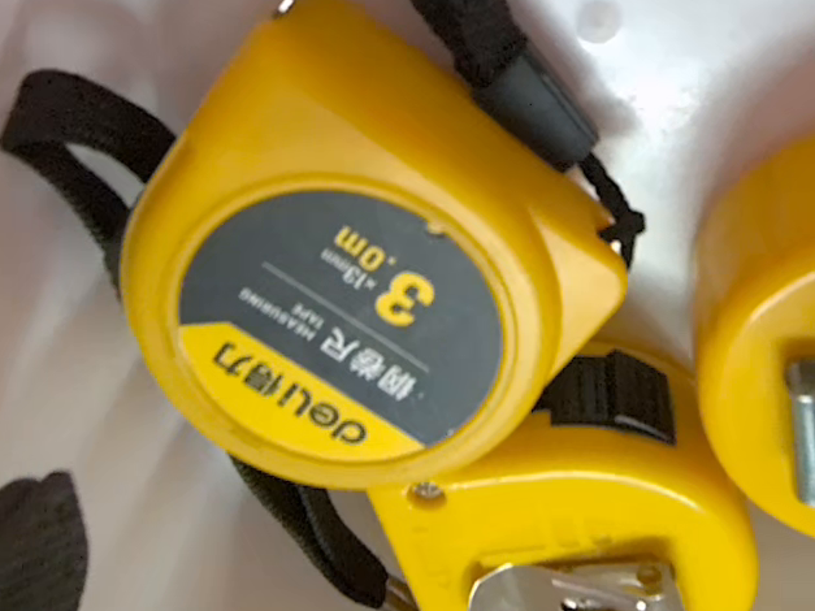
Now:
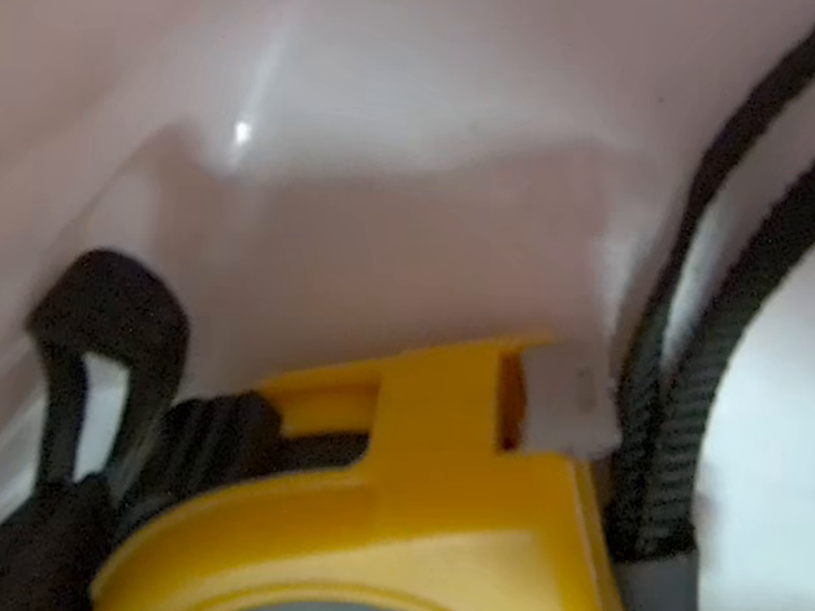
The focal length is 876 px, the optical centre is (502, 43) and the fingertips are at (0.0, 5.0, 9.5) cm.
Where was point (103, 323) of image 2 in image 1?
[60, 120]
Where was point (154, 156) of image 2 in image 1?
[46, 2]
